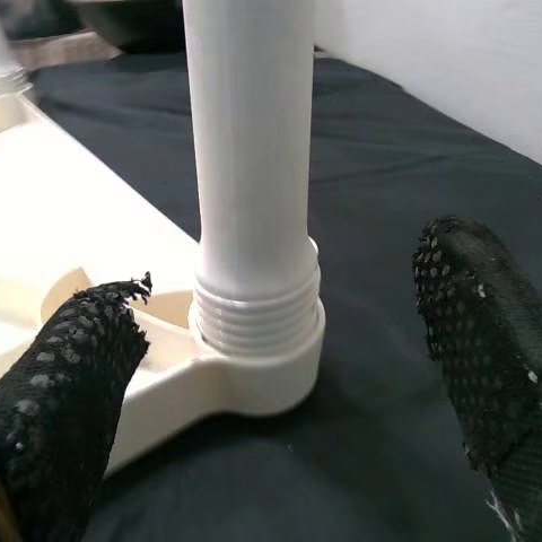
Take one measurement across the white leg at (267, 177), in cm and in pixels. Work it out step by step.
Real span ≈ 3.1 cm
Opposite edges: (197, 179), (307, 176)
Span in the image = √((307 - 197)² + (179 - 176)²) = 110 px
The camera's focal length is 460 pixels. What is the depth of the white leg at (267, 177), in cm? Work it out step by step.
Depth = focal length · real span / span in the image = 460 · 3.1 / 110 = 13.0 cm
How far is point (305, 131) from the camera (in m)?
0.125
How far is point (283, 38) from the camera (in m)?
0.108
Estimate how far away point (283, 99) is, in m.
0.115
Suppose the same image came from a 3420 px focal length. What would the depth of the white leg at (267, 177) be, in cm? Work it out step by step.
Depth = focal length · real span / span in the image = 3420 · 3.1 / 110 = 96.4 cm
